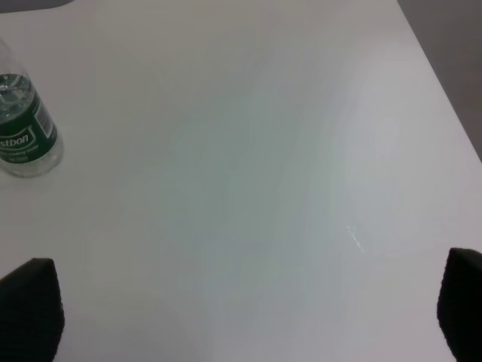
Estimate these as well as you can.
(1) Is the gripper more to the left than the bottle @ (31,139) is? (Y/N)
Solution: N
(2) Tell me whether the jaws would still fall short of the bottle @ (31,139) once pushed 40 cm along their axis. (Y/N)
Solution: N
